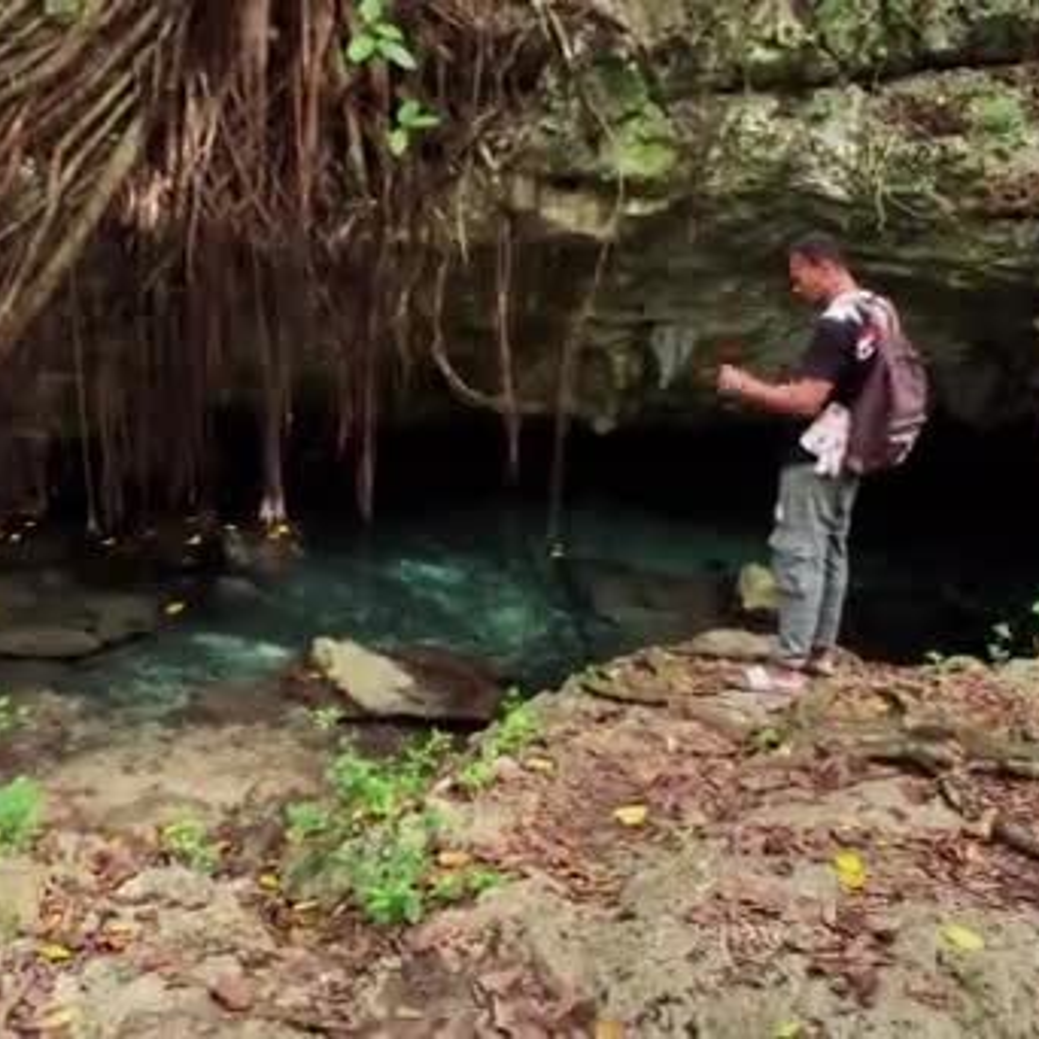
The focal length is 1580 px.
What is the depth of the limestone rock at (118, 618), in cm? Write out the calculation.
Endpoints: (88, 618), (161, 618)
Physical size ≈ 32.4 cm
Apparent size = 161 − 88 = 73 px
Depth = focal length × physical size ÷ apparent size = 1580 × 32.4 ÷ 73 = 701.3 cm
